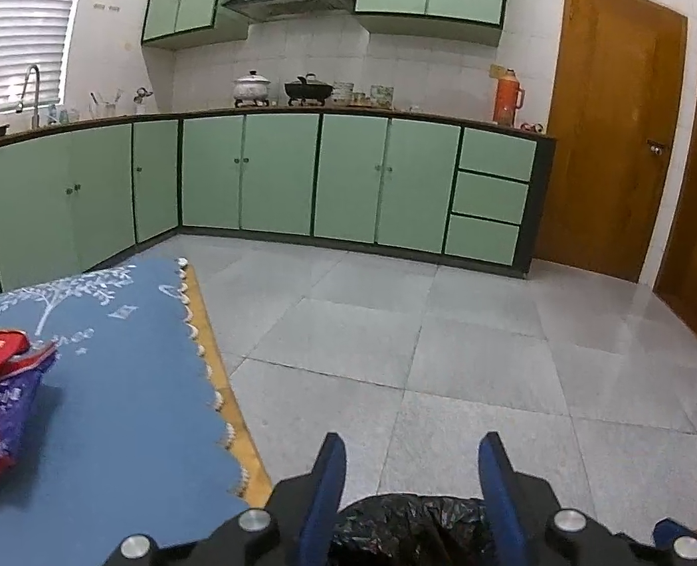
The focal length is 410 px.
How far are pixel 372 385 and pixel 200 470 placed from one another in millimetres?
980

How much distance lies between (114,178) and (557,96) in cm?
262.7

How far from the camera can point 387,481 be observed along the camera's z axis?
80.2cm

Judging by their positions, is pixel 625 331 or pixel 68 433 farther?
pixel 625 331

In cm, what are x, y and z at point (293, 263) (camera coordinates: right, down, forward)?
(-28.2, -10.3, 208.3)

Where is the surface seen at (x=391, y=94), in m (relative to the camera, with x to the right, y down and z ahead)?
(0.201, -1.061, 2.102)

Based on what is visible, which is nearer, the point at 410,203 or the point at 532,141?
the point at 532,141

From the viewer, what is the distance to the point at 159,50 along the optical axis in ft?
8.300

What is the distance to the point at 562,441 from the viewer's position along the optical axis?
0.914 metres

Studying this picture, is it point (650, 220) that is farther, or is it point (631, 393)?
point (650, 220)

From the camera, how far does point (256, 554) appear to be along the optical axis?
2.58 inches

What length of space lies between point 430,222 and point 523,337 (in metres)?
0.901

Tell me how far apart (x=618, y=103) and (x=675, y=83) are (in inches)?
20.14

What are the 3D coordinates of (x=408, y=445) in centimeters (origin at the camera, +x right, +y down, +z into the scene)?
(13.7, 38.4, 90.8)

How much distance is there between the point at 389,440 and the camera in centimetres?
92.4

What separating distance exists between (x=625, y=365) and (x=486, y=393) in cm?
68.8

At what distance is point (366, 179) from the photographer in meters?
2.162

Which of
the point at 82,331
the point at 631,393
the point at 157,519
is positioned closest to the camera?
the point at 157,519

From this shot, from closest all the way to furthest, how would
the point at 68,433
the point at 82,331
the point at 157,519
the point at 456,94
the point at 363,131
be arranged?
the point at 157,519 → the point at 68,433 → the point at 82,331 → the point at 363,131 → the point at 456,94

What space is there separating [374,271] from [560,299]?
37.97 inches

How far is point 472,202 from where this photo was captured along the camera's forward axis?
6.702 feet

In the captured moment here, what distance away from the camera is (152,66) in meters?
2.530

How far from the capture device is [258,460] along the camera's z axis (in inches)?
8.57
